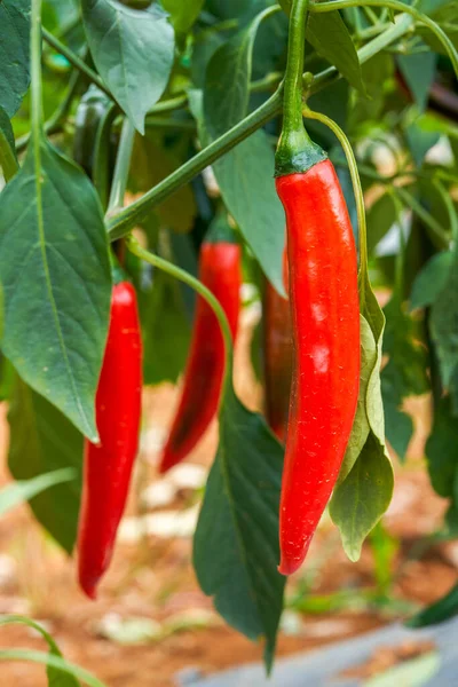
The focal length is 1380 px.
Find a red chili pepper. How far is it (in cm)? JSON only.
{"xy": [317, 349], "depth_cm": 37.1}
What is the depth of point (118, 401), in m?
0.456
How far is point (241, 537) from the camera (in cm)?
51.9
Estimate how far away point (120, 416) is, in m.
0.457
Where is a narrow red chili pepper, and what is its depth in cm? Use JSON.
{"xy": [112, 440], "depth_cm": 46.0}
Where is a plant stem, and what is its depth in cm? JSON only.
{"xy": [238, 136], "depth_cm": 39.9}
